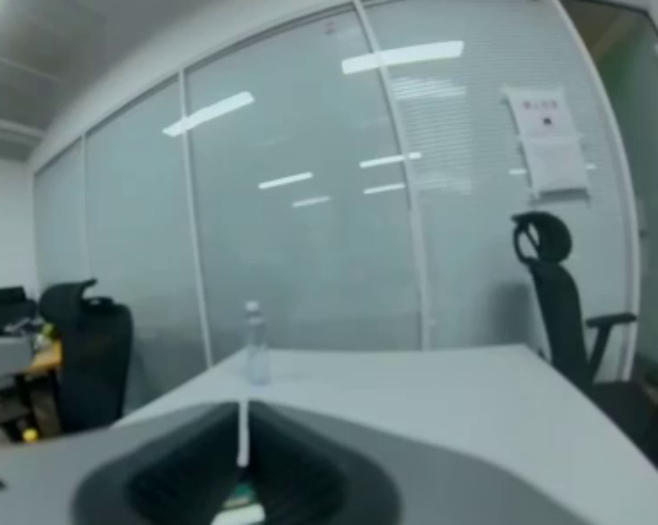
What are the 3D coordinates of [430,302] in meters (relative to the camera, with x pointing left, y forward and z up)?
(-0.429, 1.151, -0.163)

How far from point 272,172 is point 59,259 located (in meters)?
2.162

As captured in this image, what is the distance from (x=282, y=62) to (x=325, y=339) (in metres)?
1.415

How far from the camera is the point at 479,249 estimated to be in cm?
111.7

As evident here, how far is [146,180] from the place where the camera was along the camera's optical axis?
1377 mm

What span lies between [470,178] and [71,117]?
3059mm

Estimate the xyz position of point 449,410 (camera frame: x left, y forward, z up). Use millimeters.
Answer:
(-268, 527, -300)

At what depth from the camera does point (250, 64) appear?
1.249m

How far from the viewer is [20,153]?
5.272 ft

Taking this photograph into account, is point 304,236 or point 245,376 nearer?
point 245,376

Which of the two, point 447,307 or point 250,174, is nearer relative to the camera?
point 447,307

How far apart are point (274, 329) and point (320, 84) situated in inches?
48.13

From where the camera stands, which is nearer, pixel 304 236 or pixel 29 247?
pixel 304 236

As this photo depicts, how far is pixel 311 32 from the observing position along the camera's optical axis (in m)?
1.192

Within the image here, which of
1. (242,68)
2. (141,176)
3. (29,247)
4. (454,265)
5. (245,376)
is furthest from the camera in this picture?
(29,247)

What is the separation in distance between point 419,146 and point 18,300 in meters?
3.515

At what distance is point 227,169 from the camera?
128.6cm

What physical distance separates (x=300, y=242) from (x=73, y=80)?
2.848m

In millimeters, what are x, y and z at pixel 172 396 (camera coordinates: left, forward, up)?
(400, 580, -369)

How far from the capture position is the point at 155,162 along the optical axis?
1.362 metres

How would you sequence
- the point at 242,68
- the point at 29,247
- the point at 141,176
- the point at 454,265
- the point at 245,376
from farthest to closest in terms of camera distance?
1. the point at 29,247
2. the point at 141,176
3. the point at 242,68
4. the point at 454,265
5. the point at 245,376

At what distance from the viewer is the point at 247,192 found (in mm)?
1271

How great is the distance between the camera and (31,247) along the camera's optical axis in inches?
65.72
